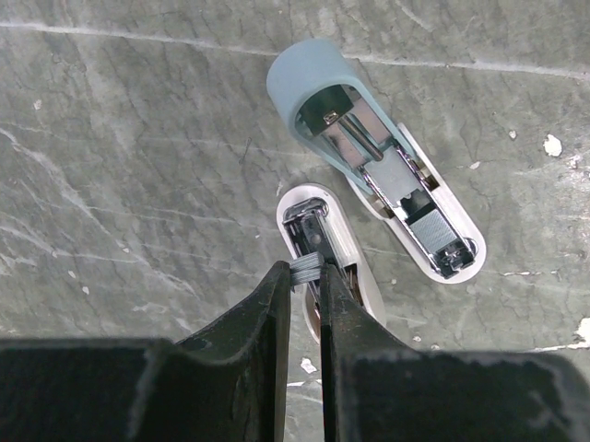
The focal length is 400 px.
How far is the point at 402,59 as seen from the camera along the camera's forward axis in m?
0.15

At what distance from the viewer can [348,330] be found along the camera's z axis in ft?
0.27

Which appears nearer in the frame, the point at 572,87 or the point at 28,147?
the point at 572,87

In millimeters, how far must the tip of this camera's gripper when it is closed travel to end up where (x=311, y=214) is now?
26

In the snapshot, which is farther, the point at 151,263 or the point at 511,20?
the point at 151,263

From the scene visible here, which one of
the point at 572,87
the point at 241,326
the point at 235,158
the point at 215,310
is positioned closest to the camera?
the point at 241,326

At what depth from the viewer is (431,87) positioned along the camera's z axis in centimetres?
14.9

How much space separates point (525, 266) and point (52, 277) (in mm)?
231

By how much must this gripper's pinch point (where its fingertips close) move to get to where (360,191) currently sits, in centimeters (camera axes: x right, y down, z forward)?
(1.8, -2.9, -0.8)

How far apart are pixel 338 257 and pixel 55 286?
15.6cm

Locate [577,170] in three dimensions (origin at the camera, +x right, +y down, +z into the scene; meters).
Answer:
(0.107, -0.019, 0.142)

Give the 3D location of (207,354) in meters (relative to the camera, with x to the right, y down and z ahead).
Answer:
(-0.015, 0.023, 0.069)

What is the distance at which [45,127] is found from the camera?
198 mm

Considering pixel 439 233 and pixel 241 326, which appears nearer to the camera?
pixel 241 326

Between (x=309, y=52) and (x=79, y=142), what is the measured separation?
14.5 centimetres

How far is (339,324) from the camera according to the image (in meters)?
0.09

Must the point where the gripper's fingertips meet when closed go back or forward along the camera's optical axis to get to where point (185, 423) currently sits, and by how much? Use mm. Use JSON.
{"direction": "back", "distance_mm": 105}

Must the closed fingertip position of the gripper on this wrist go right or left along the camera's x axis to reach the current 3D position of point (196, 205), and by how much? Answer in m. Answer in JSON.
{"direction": "left", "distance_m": 0.050}

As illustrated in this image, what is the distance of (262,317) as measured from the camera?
93 mm

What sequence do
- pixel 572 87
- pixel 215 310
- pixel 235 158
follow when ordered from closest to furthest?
pixel 572 87 < pixel 235 158 < pixel 215 310

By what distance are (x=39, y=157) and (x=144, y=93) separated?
6.7 centimetres

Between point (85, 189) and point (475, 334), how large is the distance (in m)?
0.19

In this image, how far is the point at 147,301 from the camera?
20.6 centimetres

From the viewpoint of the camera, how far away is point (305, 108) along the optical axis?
98 millimetres

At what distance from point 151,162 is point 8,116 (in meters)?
0.08

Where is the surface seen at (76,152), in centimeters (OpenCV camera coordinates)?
(-10.4, -3.3, 19.7)

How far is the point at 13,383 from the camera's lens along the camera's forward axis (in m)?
0.03
